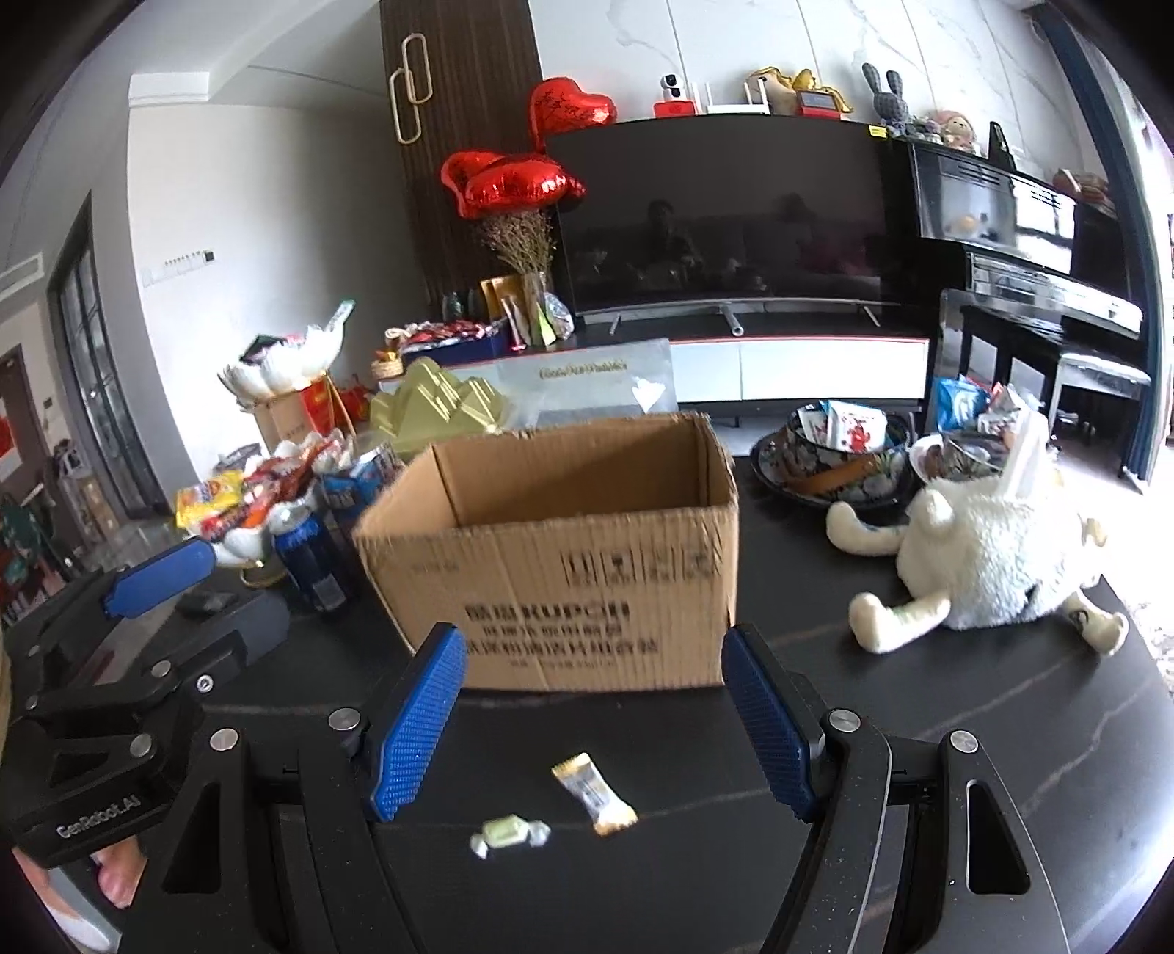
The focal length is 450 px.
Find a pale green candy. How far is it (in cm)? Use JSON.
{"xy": [505, 833], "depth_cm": 22.0}
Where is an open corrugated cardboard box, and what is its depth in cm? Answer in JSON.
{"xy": [564, 566], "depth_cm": 24.5}
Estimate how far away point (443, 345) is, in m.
1.431
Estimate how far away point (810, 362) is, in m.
1.237
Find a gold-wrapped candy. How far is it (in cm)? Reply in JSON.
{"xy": [593, 794], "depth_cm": 23.7}
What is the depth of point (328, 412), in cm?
227.8
